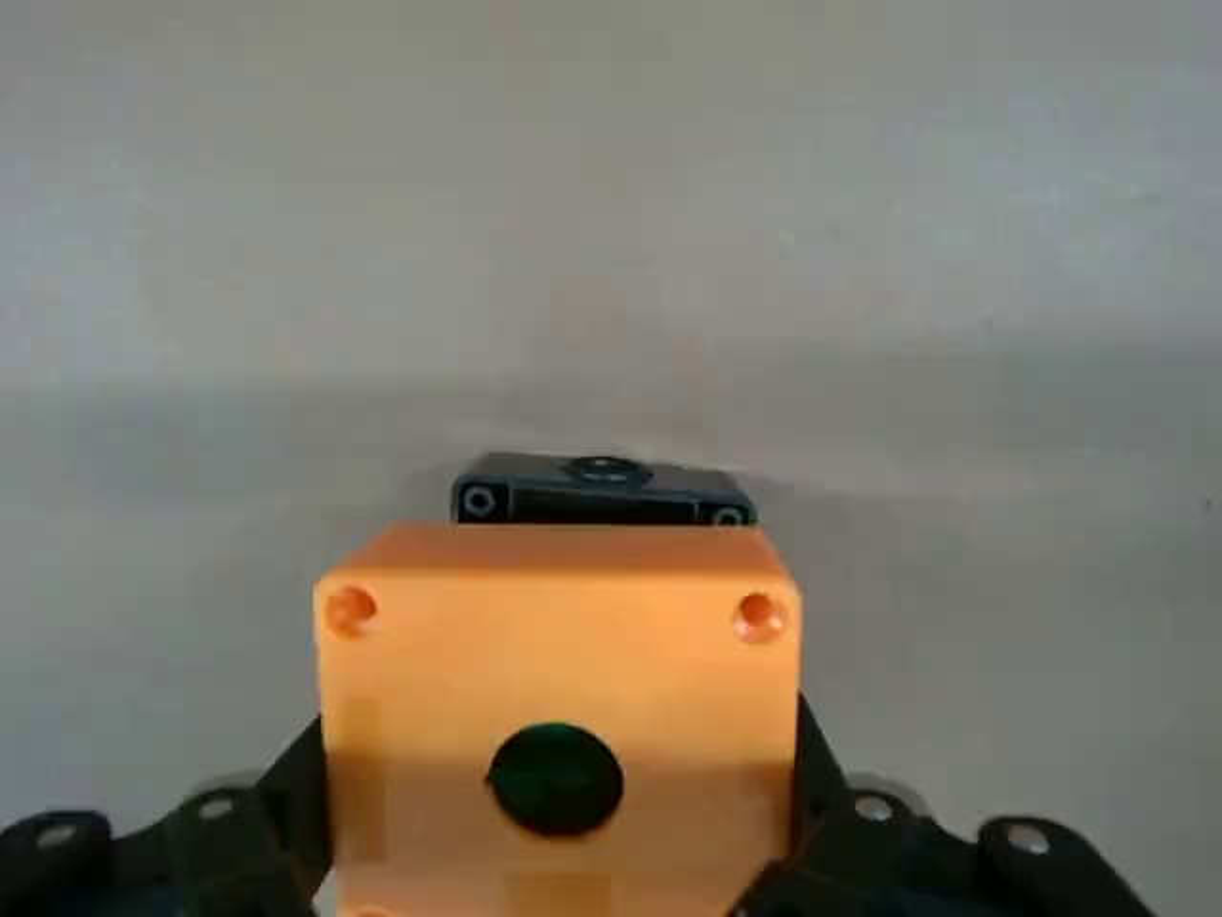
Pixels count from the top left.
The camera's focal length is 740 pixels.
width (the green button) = 2 cm
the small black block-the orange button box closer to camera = The orange button box
